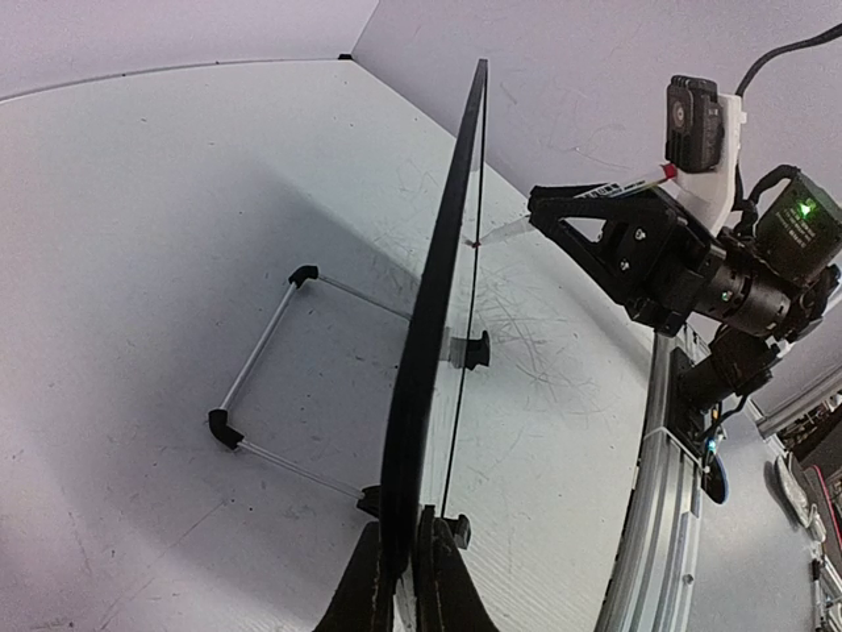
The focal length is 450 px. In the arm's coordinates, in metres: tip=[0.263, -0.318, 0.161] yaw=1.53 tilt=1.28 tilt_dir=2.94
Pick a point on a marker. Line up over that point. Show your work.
Marker: pixel (665, 171)
Spot straight below the gripper: (266, 600)
Gap right in the picture: about 0.126 m
Gap up in the picture: about 0.180 m
Picture right, in the arm's axes = (cos(yaw), sin(yaw)) = (cos(1.53), sin(1.53)) = (0.041, 0.999)
Picture up, in the arm's axes = (-sin(yaw), cos(yaw)) = (-0.999, 0.041)
Move = gap right * picture right + gap up * picture up = 0.126 * (0.041, 0.999) + 0.180 * (-0.999, 0.041) = (-0.175, 0.133) m
New position = tip + move = (0.263, -0.318) + (-0.175, 0.133) = (0.088, -0.185) m
Length of the move = sqrt((-0.175)^2 + 0.133^2) = 0.220 m
Lined up already (within 0.02 m)? 0.220 >= 0.02, so no
